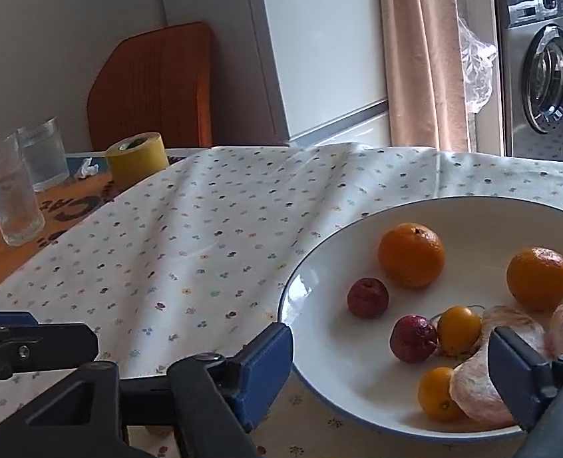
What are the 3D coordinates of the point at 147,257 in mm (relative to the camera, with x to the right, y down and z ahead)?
(-123, 26, 440)

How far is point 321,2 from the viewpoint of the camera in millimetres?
1073

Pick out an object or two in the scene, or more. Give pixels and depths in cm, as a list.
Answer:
- peeled segment (474,391): 19.7 cm
- red fruits (369,296): 29.8 cm
- oranges (412,255): 30.5 cm
- plate (321,281): 31.5 cm

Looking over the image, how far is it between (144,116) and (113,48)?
296 millimetres

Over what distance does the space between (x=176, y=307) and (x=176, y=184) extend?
0.25m

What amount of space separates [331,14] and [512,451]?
108.9 cm

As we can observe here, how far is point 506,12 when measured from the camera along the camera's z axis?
1.42 meters

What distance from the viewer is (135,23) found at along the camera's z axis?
137.1 cm

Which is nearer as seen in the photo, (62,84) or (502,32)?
(62,84)

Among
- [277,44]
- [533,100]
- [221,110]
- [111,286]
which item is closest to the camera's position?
[111,286]

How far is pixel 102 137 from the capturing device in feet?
4.43

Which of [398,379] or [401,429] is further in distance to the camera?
[398,379]

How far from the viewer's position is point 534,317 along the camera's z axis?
0.26 meters

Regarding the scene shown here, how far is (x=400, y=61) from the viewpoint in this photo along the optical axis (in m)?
1.22

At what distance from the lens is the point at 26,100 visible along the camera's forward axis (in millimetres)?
1255

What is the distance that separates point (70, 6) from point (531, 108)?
161.3 cm

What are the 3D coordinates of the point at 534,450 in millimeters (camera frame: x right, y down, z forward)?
(33, 31, 57)

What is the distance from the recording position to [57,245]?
0.50m
